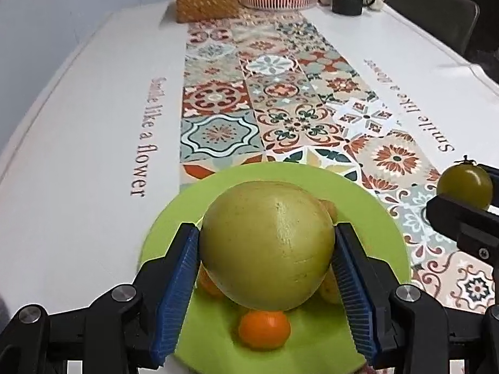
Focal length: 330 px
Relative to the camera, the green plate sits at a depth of 0.19m.
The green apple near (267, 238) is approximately 0.04m in width.
